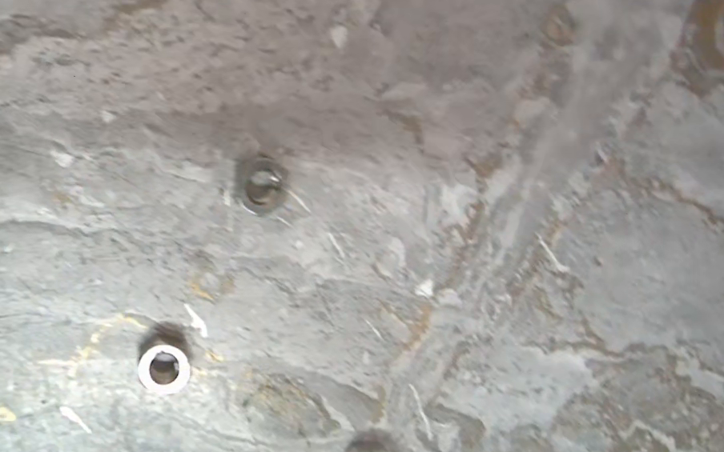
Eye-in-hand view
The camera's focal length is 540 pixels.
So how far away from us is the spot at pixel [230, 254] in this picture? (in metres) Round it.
~0.17 m
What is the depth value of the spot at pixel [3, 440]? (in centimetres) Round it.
~16 cm
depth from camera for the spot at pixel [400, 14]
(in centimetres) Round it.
~18 cm
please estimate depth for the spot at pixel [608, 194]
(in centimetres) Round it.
~22 cm
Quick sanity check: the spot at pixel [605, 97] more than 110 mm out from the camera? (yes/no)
yes
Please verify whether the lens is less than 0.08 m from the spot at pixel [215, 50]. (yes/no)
no
